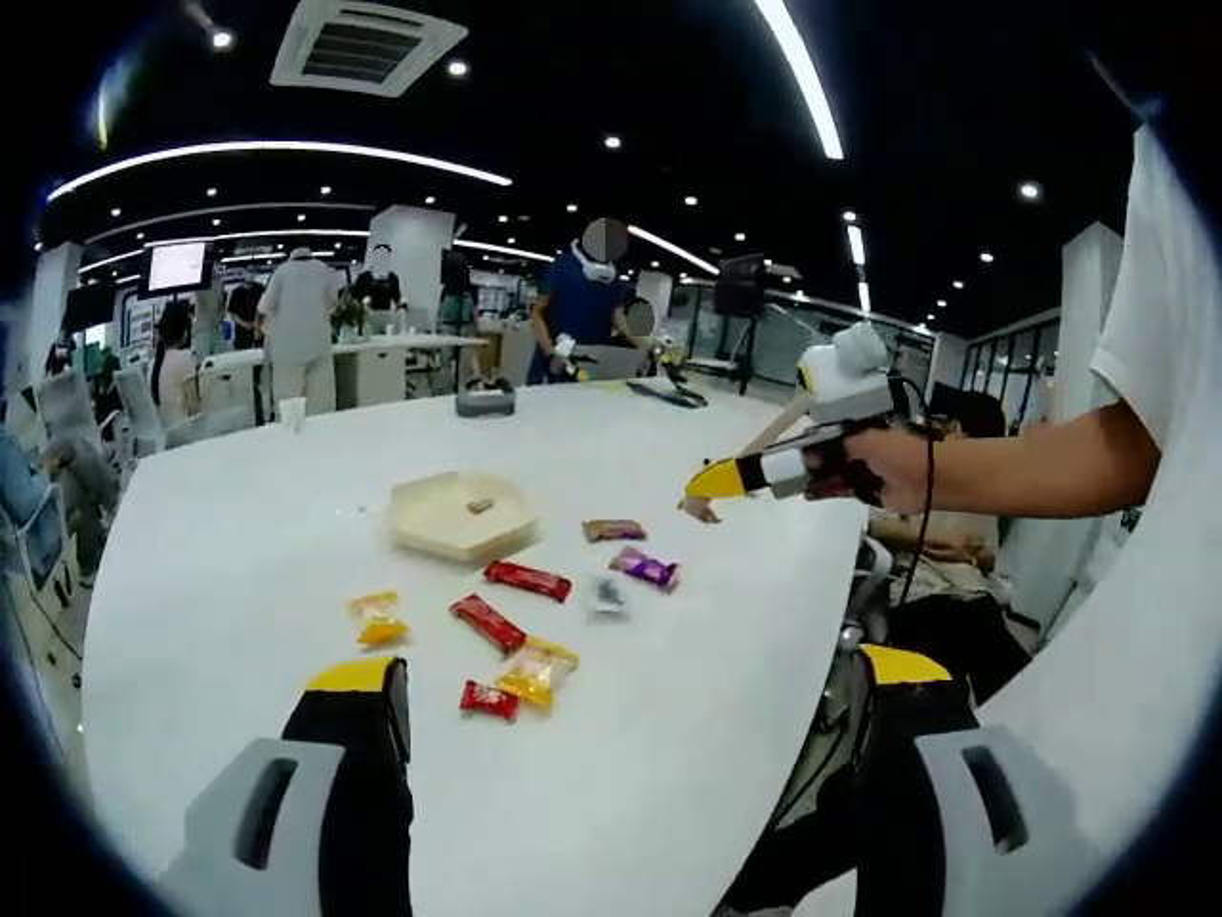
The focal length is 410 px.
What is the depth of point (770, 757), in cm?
24.9
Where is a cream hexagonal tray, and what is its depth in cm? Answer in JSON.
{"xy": [434, 520], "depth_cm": 50.5}
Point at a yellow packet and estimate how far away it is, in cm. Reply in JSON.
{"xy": [541, 667], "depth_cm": 30.0}
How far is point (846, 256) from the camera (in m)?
4.460
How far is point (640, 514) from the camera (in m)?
0.629
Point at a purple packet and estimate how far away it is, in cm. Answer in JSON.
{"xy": [631, 562], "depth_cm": 47.9}
